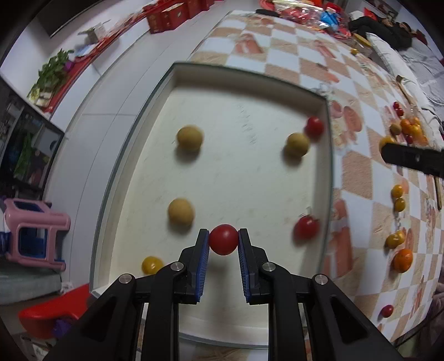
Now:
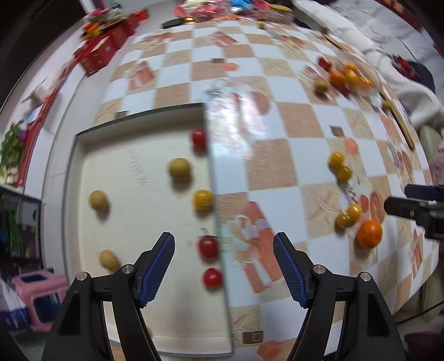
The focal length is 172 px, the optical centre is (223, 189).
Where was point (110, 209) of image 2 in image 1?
[199, 154]
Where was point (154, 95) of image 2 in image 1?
[264, 68]
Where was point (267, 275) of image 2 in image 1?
[336, 270]
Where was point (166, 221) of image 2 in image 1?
[269, 189]
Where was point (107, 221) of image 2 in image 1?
[192, 166]
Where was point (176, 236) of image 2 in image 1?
[276, 209]
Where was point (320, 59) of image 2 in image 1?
[395, 103]
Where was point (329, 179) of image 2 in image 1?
[389, 204]
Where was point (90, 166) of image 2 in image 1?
[181, 101]
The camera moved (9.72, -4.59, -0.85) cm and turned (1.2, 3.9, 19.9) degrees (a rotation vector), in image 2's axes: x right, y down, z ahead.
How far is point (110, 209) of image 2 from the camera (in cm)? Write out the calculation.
Same point in image 1: (199, 154)
Lens distortion: too large to triangulate
Depth by eye ≈ 18.4 cm
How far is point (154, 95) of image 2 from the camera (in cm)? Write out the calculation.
Same point in image 1: (264, 68)
Lens distortion: too large to triangulate
Depth by eye ≈ 24.0 cm
